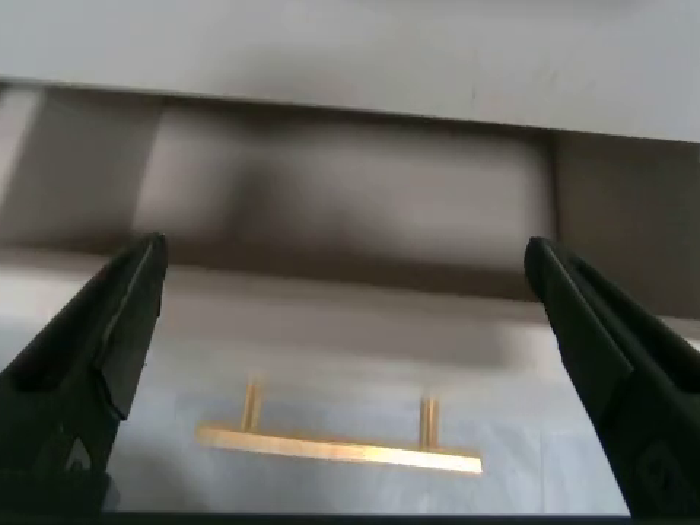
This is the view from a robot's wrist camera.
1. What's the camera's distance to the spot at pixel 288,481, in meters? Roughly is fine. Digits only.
0.63
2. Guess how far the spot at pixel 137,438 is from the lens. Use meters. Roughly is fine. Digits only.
0.61
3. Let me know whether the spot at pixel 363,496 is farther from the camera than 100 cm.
no
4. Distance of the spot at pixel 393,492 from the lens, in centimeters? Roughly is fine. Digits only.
63
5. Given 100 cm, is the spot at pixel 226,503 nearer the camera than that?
yes
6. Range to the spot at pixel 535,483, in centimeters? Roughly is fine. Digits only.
59
